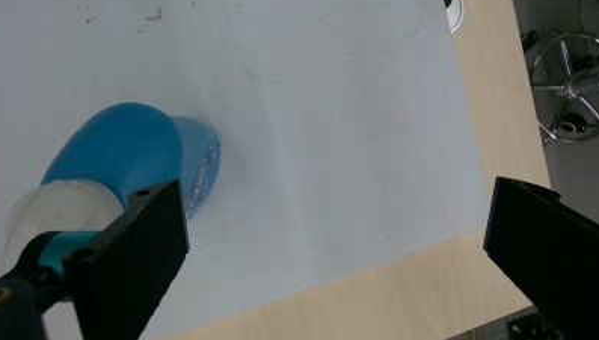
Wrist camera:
Need depth of the bottle @ (127, 151) from the camera. 13.2 cm
Say whether pixel (485, 327) sits closer to the lens than pixel (294, 47) does. Return a boolean. false
Estimate how far the bottle @ (127, 151) lies from pixel (233, 27) in the physical scene. 19.9 cm
Tell me the distance between the camera and pixel (249, 47). 29.4 cm
